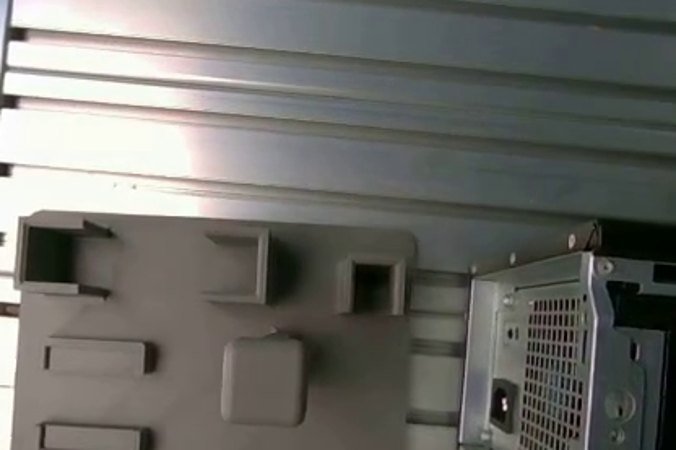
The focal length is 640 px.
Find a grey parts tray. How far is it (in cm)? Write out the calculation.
Position in the image: (210, 363)
Edge pixels: (15, 398), (406, 412)
Size in pixels = sqrt((406 - 15)^2 + (412 - 398)^2) = 391 px
Real size ≈ 21.8 cm
Depth = focal length * real size / size in pixels = 640 * 21.8 / 391 = 35.7 cm
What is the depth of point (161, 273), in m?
0.359
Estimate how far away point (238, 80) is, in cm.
37.2
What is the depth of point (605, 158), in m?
0.374
